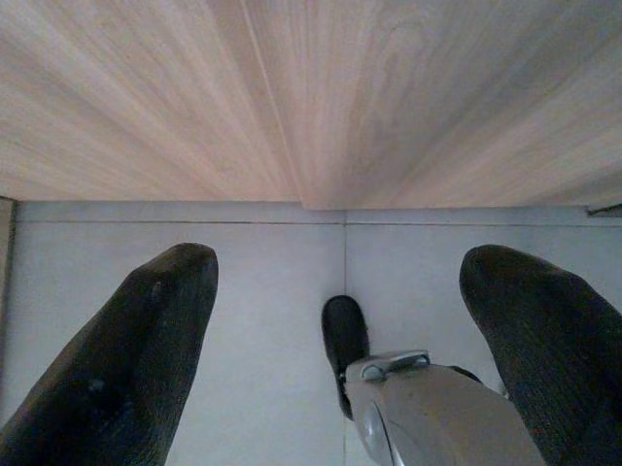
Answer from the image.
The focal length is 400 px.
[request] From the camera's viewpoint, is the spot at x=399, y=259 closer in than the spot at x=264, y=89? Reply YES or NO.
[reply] NO
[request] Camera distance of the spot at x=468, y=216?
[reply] 68.7 centimetres, roughly.
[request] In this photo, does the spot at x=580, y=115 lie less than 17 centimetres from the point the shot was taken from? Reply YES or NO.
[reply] NO
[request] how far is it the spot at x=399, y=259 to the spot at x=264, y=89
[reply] roughly 49.1 centimetres
